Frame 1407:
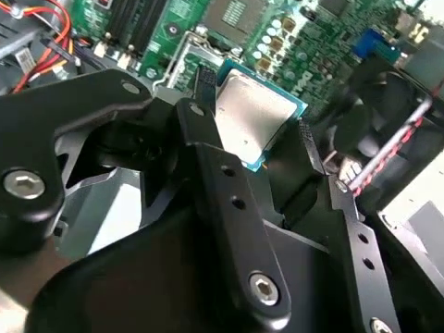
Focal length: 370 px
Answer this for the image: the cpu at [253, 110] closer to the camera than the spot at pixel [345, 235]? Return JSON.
{"answer": false}
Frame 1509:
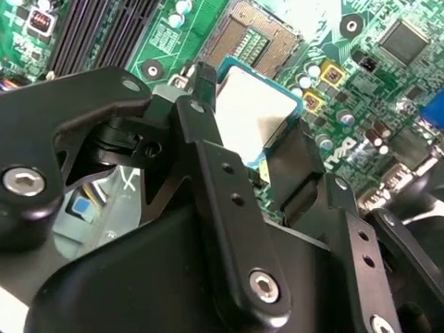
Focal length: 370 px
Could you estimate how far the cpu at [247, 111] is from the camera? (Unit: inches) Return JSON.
{"answer_in": 6.0}
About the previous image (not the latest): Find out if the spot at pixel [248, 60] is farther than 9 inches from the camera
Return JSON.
{"answer": true}
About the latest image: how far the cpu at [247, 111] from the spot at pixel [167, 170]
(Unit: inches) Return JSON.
{"answer_in": 2.1}
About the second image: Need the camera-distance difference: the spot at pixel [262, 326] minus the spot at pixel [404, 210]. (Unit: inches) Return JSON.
{"answer_in": -4.8}
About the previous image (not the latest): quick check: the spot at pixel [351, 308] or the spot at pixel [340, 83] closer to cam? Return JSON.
{"answer": "spot at pixel [351, 308]"}
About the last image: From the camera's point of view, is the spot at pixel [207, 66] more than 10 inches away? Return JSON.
{"answer": false}
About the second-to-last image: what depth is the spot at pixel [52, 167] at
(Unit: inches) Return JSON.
{"answer_in": 2.8}
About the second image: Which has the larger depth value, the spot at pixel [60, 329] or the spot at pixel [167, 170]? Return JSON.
{"answer": "spot at pixel [167, 170]"}
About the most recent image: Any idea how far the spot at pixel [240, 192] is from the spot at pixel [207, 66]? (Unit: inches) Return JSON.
{"answer_in": 3.0}
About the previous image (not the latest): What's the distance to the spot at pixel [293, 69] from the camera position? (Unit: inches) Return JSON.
{"answer_in": 12.9}
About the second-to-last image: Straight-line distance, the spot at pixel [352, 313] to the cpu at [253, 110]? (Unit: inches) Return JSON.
{"answer_in": 3.7}
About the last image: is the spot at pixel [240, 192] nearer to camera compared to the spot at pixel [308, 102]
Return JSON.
{"answer": true}
